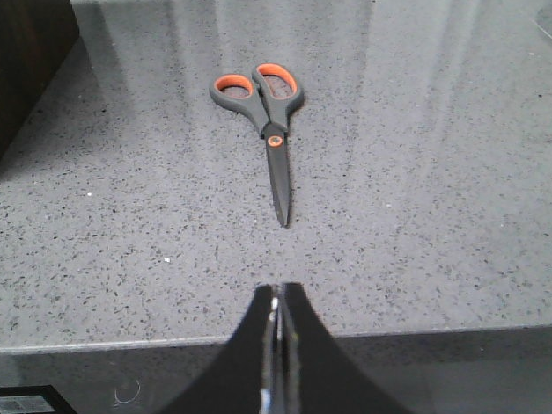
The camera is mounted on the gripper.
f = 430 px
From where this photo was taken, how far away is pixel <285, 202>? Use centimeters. 28.2 centimeters.
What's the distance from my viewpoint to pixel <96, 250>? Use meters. 0.266 meters.
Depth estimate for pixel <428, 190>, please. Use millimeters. 296 millimeters.
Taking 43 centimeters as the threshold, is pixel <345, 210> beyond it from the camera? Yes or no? No.
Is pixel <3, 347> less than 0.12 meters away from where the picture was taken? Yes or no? No.
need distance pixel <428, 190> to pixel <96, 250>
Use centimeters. 22.0 centimeters.
